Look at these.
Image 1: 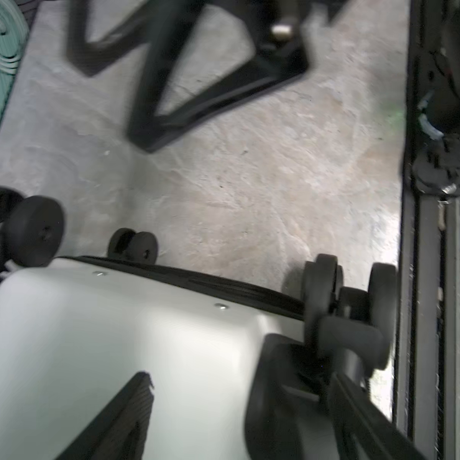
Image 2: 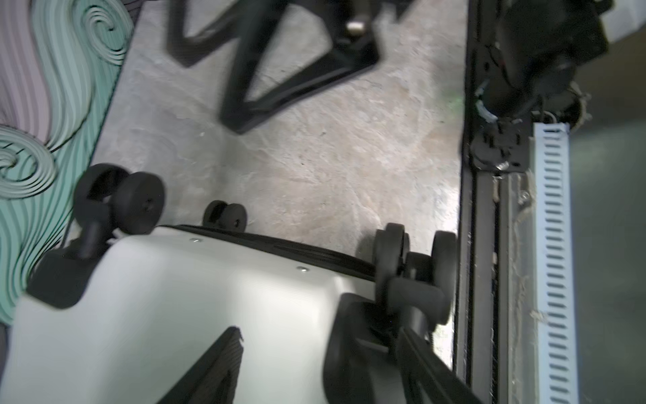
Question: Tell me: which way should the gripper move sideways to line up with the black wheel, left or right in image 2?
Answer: left

